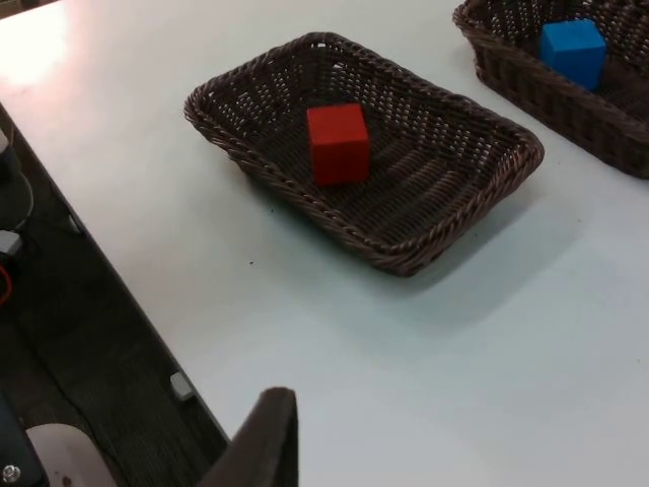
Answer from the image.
Is the red plain-faced cube located at x=339, y=136 small enough across to fit a 0.9 inches opening? Format: JSON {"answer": false}
